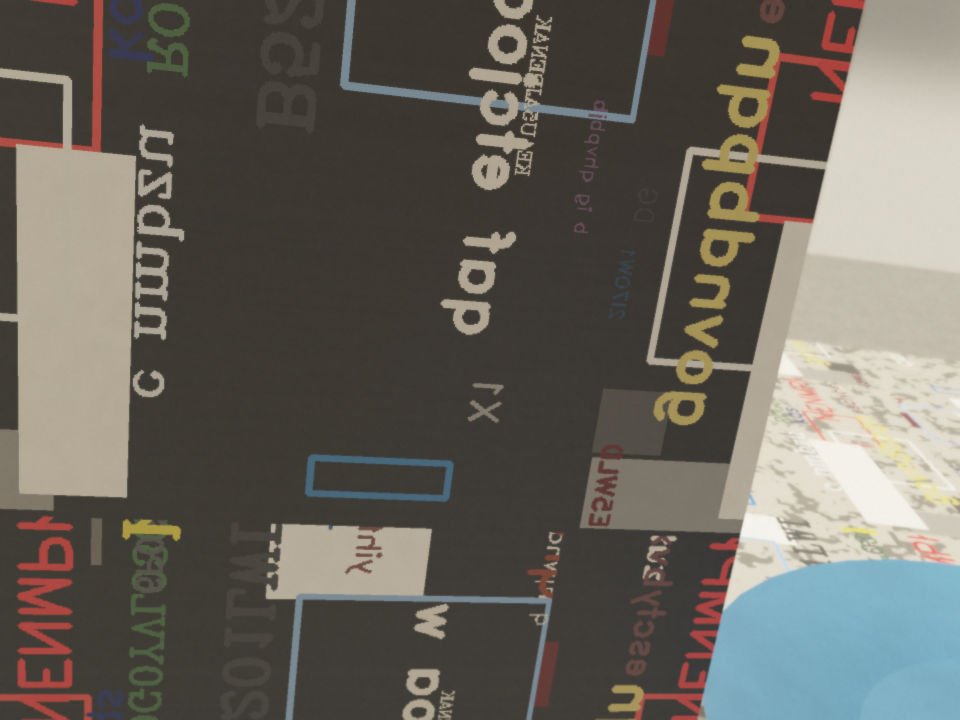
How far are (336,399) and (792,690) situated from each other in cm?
21.6

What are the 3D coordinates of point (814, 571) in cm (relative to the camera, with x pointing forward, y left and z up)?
(44.5, -14.0, -8.8)

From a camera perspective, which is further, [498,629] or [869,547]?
[869,547]

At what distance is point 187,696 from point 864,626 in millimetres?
273

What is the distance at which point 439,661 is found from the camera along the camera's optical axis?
10.81 inches

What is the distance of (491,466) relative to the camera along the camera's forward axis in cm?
25.8

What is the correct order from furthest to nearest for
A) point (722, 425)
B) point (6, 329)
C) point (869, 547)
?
1. point (869, 547)
2. point (722, 425)
3. point (6, 329)

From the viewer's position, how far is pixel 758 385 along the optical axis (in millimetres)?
264

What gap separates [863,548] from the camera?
50.7 cm

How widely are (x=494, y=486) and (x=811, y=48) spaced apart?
0.409ft

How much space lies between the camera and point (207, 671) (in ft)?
0.86

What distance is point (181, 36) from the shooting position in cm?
21.3

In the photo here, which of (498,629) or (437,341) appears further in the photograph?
(498,629)

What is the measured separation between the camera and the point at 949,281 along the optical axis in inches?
184.24

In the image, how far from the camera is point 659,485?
26.8 centimetres

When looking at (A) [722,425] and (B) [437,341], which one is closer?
(B) [437,341]

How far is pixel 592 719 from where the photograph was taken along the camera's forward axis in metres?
0.29

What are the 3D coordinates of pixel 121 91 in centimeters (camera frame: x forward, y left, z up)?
(21.5, 7.2, 5.4)

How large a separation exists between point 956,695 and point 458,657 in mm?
220

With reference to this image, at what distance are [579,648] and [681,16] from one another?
0.525 ft

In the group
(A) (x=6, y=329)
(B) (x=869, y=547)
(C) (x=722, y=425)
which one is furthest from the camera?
(B) (x=869, y=547)

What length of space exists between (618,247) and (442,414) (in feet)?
0.19

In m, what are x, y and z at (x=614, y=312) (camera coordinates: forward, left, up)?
(0.250, -0.032, 0.011)
